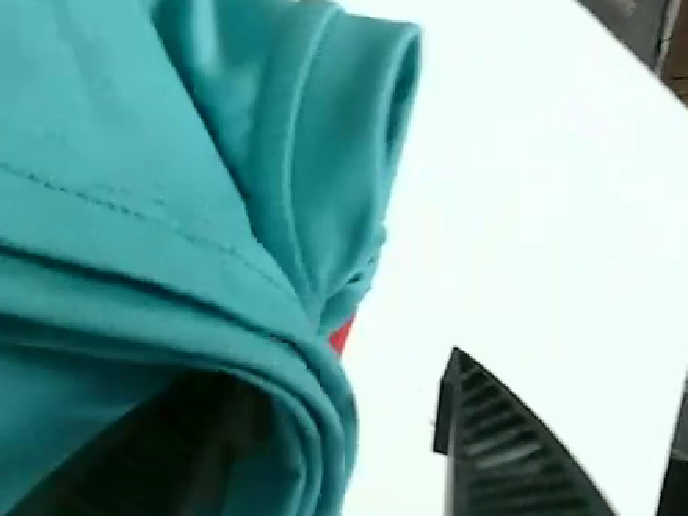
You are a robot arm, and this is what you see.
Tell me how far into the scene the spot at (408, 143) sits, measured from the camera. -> I'd say 29 cm.
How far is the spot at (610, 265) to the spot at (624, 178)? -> Estimated: 5 cm.
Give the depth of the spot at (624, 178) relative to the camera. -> About 37 cm from the camera.
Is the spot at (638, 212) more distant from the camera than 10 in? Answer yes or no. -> yes
